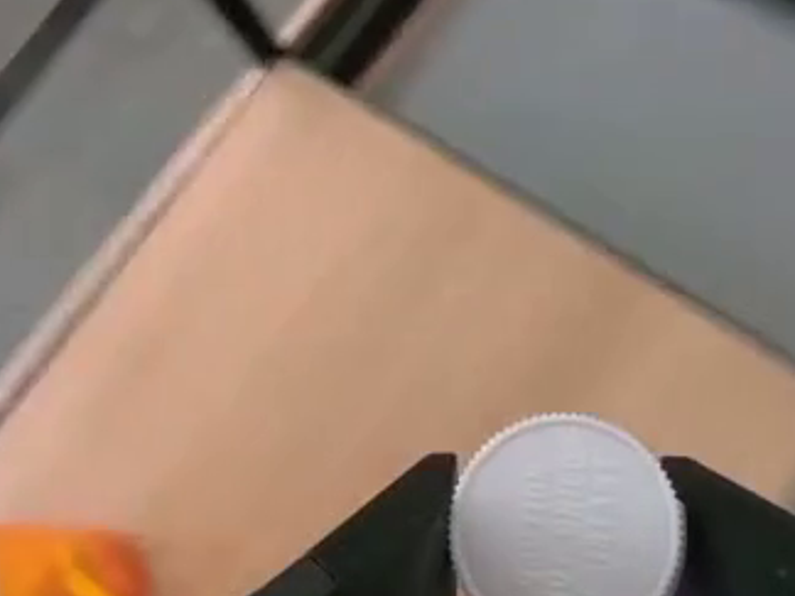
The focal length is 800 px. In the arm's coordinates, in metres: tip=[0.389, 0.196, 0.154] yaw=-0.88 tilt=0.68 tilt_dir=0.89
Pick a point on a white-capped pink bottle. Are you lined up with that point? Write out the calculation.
White-capped pink bottle: pixel (565, 526)
Going straight down, the gripper lands at: (561, 489)
Error right in the image ≈ 0.002 m
Error up in the image ≈ -0.007 m
Image right, in the arm's axes = (cos(yaw), sin(yaw)) = (cos(-0.88), sin(-0.88)) = (0.637, -0.771)
Image up, in the arm's axes = (-sin(yaw), cos(yaw)) = (0.771, 0.637)
Move = error right * image right + error up * image up = 0.002 * (0.637, -0.771) + (-0.007) * (0.771, 0.637) = (-0.004, -0.006) m
Target = tip + move = (0.389, 0.196) + (-0.004, -0.006) = (0.385, 0.190) m
Distance to move = sqrt((-0.004)^2 + (-0.006)^2) = 0.007 m
Lined up (within 0.02 m)? 0.007 < 0.02, so yes
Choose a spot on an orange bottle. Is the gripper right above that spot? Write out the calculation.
Orange bottle: pixel (40, 584)
Going straight down, the gripper lands at: (561, 489)
Error right in the image ≈ -0.125 m
Error up in the image ≈ -0.010 m
Image right, in the arm's axes = (cos(yaw), sin(yaw)) = (cos(-0.88), sin(-0.88)) = (0.637, -0.771)
Image up, in the arm's axes = (-sin(yaw), cos(yaw)) = (0.771, 0.637)
Move = error right * image right + error up * image up = -0.125 * (0.637, -0.771) + (-0.010) * (0.771, 0.637) = (-0.087, 0.090) m
Target = tip + move = (0.389, 0.196) + (-0.087, 0.090) = (0.302, 0.286) m
Distance to move = sqrt((-0.087)^2 + 0.090^2) = 0.125 m
Lined up (within 0.02 m)? 0.125 >= 0.02, so no
